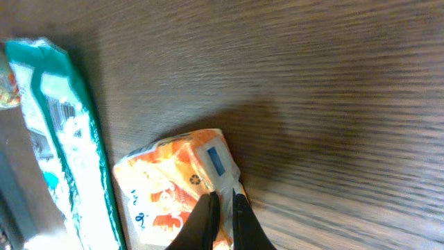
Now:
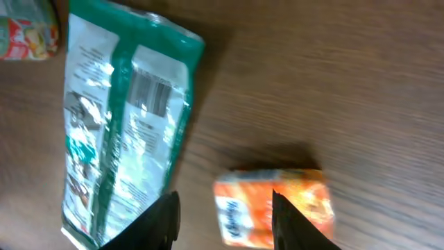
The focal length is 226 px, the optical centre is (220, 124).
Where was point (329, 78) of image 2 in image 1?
[179, 50]
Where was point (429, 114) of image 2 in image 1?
[292, 61]
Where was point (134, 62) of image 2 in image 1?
[44, 89]
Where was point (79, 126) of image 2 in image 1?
[42, 158]
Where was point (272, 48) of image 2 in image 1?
[127, 37]
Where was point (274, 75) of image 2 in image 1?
[139, 66]
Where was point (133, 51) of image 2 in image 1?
[40, 80]
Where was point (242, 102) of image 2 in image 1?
[130, 104]
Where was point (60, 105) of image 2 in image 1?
hidden
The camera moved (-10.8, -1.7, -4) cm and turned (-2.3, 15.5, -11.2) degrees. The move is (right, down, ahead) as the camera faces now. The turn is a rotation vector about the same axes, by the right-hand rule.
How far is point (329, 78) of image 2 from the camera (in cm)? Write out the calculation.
Same point in image 1: (179, 50)
Lens distortion: small
Without the rotation = (179, 50) rotated by (2.3, -15.5, 11.2) degrees = (128, 20)
Disparity in x = 128 - 329 = -201 px
Pixels from centre = 128 - 220 = -92 px
Depth = (focal length × move right - pixels from centre × move ahead) / disparity = (226 × (-10.8) - (-92) × (-4)) / (-201) = (-2440.8 - 368) / (-201) = -2808.8 / (-201) = 14.0 cm
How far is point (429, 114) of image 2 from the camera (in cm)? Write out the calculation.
Same point in image 1: (292, 61)
Lens distortion: small
Without the rotation = (292, 61) rotated by (2.3, -15.5, 11.2) degrees = (240, 64)
Disparity in x = 240 - 429 = -189 px
Pixels from centre = 240 - 220 = 20 px
Depth = (focal length × move right - pixels from centre × move ahead) / disparity = (226 × (-10.8) - 20 × (-4)) / (-189) = (-2440.8 - (-80)) / (-189) = -2360.8 / (-189) = 12.5 cm
